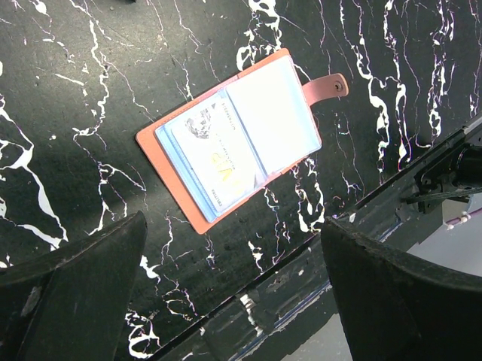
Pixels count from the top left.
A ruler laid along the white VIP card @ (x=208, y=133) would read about 9 cm.
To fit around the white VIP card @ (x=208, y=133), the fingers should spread 6 cm.
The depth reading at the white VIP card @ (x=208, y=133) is 24 cm.
